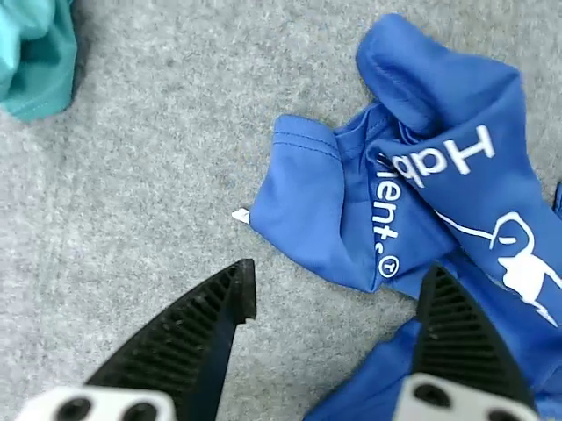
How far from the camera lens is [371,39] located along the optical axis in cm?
22.4

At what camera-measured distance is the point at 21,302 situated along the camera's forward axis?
9.42 inches

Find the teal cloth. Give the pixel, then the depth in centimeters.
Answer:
[31, 53], 19.3 centimeters

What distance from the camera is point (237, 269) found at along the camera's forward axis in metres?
0.125

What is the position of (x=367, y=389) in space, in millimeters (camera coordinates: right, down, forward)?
(62, 118, 256)

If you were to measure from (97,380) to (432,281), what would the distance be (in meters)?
0.088

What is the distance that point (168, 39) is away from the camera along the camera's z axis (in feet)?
0.731

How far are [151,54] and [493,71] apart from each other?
17.9cm

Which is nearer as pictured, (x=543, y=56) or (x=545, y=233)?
(x=545, y=233)

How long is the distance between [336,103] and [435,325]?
0.167 metres

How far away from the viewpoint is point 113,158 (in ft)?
0.755

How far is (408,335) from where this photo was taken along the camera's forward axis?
258 mm

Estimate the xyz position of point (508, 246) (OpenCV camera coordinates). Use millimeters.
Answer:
(125, 21, 211)

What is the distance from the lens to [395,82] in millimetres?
223

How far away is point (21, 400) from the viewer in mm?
249

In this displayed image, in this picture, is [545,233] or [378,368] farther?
[378,368]

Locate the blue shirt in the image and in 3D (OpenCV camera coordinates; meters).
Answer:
(421, 174), at (0.079, -0.016, 0.208)

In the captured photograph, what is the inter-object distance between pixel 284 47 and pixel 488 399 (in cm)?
20.4
